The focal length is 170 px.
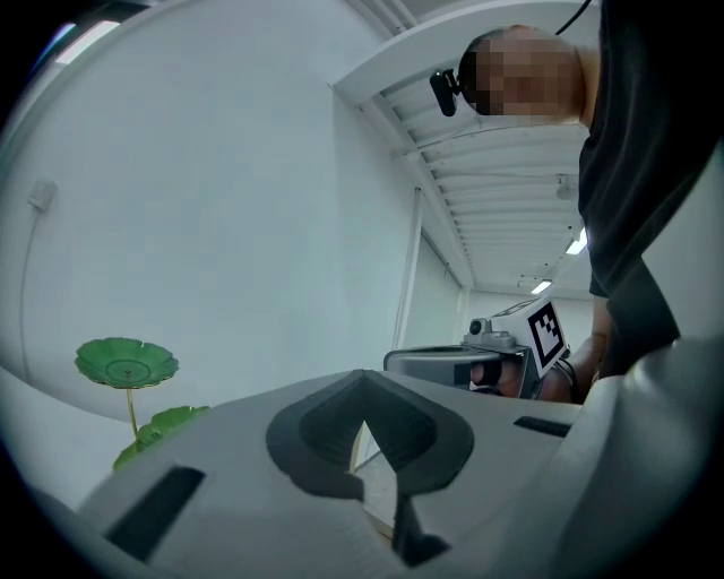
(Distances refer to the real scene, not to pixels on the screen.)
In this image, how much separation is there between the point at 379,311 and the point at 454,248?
2.082m

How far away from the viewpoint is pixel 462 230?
7.718 feet

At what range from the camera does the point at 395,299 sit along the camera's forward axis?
1315 mm

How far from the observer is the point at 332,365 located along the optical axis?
2.769ft

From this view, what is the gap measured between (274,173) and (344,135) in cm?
54.6

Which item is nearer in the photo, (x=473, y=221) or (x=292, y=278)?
(x=292, y=278)

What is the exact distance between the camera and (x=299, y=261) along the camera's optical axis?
2.236 ft

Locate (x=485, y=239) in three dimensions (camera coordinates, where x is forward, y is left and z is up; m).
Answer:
(2.367, -2.006, 0.757)

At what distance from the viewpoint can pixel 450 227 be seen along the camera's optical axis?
2.125m

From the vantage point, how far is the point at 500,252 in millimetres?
2595

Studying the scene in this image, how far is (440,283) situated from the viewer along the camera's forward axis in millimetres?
2797

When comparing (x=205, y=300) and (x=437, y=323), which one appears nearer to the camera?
(x=205, y=300)

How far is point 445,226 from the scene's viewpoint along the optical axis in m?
2.049

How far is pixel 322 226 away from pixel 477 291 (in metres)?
5.172

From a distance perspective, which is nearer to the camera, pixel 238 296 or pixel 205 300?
pixel 205 300

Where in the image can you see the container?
(128, 362)

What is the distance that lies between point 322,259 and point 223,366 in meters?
0.592

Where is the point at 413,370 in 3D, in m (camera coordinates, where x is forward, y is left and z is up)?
(0.135, -0.044, -0.073)
